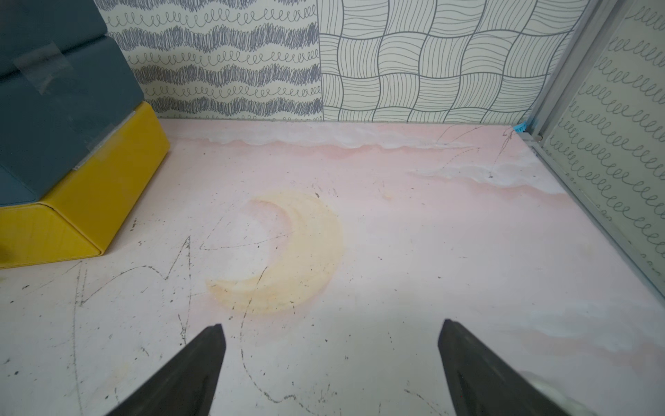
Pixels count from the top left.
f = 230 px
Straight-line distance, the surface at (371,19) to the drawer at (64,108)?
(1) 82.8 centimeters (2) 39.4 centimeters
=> (2)
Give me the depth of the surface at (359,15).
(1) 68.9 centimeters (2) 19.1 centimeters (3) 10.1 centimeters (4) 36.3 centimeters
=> (4)
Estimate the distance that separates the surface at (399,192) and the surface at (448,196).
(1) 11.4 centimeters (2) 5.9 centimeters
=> (2)
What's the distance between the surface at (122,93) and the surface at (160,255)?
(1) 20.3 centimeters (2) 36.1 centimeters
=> (1)
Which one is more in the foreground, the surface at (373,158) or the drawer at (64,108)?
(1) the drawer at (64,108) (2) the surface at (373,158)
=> (1)
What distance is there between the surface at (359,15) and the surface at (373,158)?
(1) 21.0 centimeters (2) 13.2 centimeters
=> (1)
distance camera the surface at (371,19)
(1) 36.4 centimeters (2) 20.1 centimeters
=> (1)
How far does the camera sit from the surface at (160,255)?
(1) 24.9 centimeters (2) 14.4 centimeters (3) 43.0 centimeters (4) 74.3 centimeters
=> (1)
